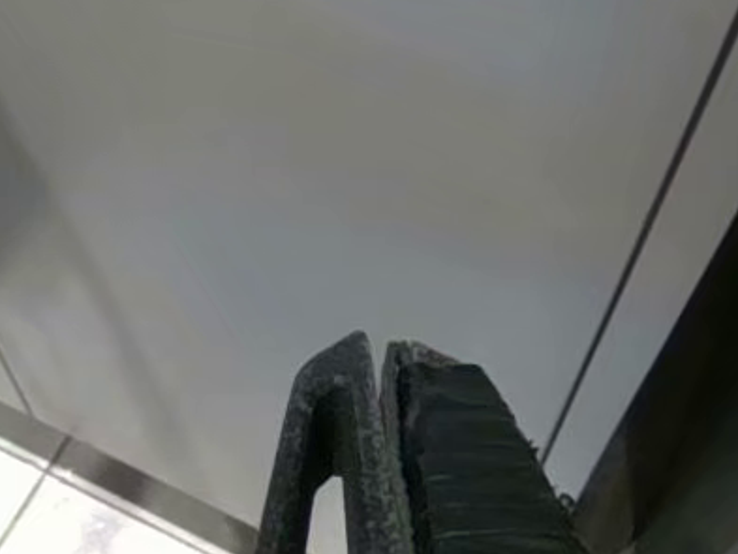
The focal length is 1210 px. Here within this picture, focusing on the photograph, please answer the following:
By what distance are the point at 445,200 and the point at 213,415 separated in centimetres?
28.4

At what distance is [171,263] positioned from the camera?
514 millimetres

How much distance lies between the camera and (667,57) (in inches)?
12.33

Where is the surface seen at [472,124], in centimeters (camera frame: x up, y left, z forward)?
(4.3, -2.8, 36.2)

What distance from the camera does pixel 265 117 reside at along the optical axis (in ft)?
1.310

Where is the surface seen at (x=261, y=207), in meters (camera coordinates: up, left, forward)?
(0.024, 0.041, 0.446)

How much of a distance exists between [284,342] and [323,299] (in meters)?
0.054

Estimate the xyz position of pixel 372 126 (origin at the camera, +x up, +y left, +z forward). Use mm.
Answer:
(45, 1, 381)

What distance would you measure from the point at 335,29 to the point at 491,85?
4.7 cm

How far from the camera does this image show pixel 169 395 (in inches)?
25.12

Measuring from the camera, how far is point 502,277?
1.370 feet

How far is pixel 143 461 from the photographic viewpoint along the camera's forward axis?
0.747 metres

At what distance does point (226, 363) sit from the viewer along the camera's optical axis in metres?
0.576

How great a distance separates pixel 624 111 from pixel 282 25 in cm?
10.1

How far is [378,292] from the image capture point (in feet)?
1.504

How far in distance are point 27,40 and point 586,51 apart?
8.00 inches

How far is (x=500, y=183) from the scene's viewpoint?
37.8 centimetres
